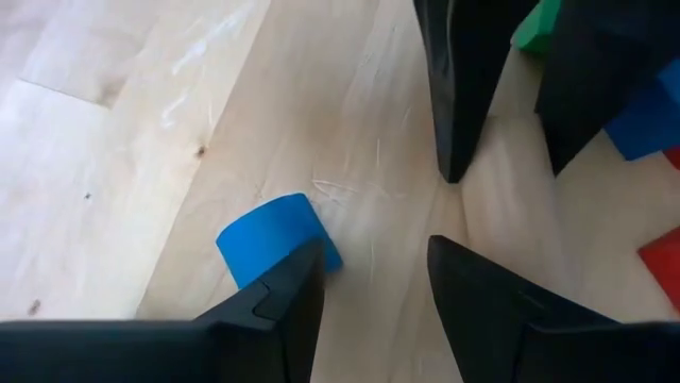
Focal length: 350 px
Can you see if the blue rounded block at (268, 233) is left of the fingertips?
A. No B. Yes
B
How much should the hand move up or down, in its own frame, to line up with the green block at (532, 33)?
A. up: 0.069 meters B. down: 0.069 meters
A
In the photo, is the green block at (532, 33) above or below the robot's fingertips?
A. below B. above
B
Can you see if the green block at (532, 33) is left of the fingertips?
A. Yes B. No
B
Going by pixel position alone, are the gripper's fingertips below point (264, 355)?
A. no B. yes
A
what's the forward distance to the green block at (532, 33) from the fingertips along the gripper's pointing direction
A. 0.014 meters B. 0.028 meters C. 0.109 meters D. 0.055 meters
D
